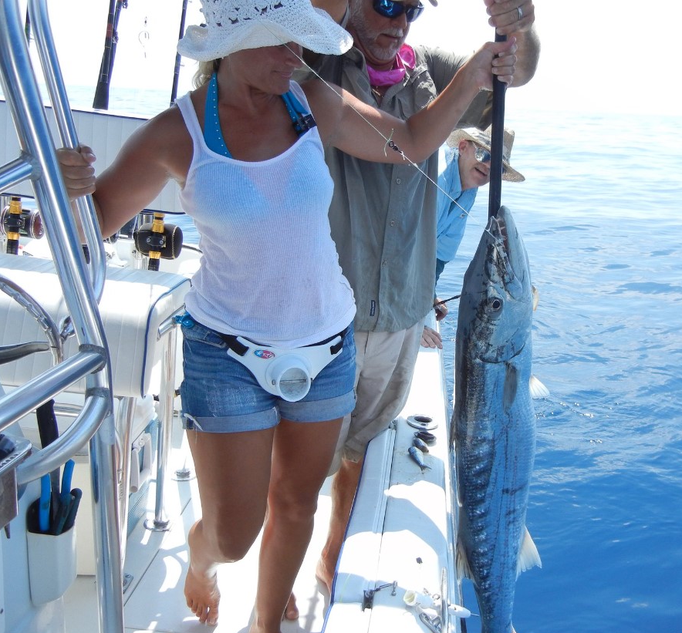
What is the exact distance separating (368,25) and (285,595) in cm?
171

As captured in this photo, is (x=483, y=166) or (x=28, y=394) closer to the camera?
(x=28, y=394)

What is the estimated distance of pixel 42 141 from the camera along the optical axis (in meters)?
1.08

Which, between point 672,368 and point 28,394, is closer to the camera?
point 28,394

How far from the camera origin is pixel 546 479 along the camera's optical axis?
4.83 meters

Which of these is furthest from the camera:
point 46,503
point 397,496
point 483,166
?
point 483,166

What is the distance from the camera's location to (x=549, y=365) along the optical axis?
643 cm

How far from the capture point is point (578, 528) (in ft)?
14.3

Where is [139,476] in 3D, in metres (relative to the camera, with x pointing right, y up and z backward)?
(-0.77, -0.61, -2.73)

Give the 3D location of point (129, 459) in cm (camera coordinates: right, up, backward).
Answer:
(-71, -48, -243)

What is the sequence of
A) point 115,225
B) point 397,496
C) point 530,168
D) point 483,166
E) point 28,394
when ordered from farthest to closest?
point 530,168, point 483,166, point 397,496, point 115,225, point 28,394

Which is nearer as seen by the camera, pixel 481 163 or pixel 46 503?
pixel 46 503

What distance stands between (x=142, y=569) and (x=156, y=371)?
0.88 m

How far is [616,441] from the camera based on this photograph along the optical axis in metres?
5.27

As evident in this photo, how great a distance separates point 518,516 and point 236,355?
2.81 ft

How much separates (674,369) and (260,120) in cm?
571

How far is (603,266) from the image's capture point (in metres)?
9.13

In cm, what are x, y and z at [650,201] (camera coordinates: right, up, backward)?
(556, 206, -1284)

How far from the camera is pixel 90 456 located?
1221mm

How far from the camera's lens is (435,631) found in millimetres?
1665

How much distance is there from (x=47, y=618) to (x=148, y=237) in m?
2.05

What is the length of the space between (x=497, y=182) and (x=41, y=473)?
1.09 meters

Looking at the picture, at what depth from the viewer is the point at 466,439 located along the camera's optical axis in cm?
182
